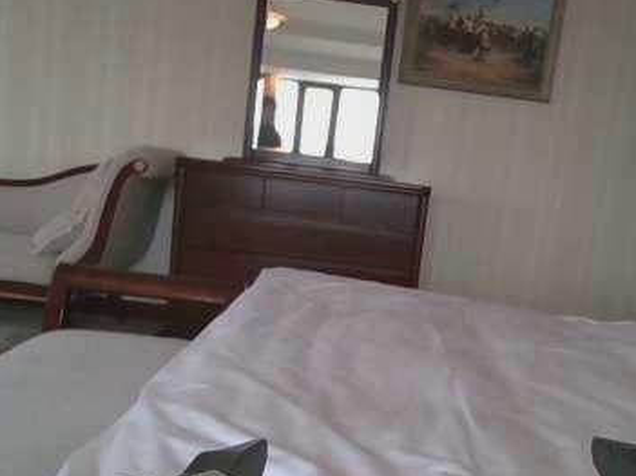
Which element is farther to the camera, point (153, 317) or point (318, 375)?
point (153, 317)

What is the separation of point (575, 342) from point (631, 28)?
9.393 feet

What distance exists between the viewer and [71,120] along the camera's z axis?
380.5 cm

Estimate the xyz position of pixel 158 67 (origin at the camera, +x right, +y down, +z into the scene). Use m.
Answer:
(-0.790, -0.850, 3.768)

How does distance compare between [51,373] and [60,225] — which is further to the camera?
[60,225]

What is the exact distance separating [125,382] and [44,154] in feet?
8.86

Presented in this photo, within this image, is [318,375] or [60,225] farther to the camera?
[60,225]

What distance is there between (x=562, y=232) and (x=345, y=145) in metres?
1.25

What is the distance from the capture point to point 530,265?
3778 millimetres

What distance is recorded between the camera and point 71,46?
3.78 metres

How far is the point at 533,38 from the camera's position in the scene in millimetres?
3674

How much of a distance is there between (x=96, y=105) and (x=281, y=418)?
330.1cm

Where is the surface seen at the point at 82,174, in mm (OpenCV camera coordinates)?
(-1155, -306, 3706)

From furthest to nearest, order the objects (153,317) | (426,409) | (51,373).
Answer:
(153,317) > (51,373) > (426,409)

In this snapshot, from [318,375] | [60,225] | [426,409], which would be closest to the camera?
[426,409]

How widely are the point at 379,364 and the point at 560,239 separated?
2.96 meters

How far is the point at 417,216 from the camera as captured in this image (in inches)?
130.74

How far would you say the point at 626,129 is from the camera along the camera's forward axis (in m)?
3.70

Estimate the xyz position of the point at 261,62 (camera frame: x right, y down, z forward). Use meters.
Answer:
(-0.270, -0.873, 3.697)

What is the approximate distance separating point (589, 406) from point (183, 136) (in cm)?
311.0

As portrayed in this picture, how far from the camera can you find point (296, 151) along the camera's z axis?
3.75 metres

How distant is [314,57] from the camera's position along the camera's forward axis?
369.9 centimetres

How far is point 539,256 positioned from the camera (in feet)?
12.38
